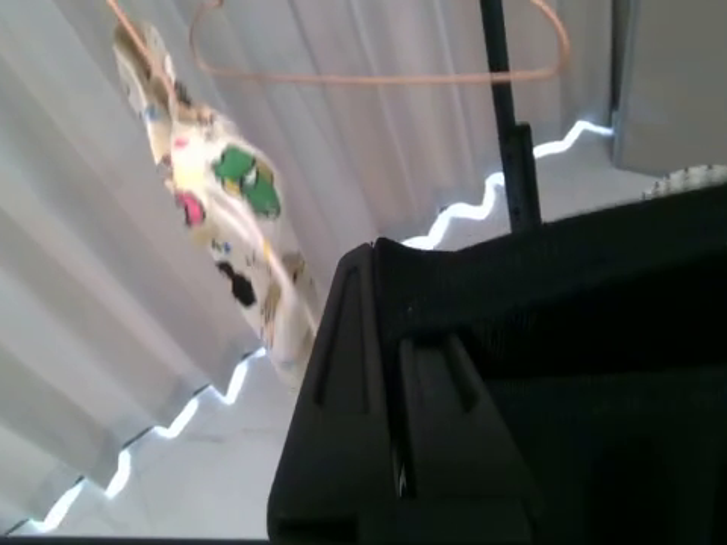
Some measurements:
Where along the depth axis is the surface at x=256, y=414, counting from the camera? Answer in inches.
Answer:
51.0 inches
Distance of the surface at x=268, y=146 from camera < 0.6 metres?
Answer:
no
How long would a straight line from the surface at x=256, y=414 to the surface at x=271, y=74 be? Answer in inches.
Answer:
33.3 inches
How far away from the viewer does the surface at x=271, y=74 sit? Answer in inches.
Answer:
41.9 inches
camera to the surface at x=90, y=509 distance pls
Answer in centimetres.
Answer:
121.5 centimetres
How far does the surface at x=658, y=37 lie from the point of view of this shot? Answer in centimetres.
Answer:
133.0 centimetres
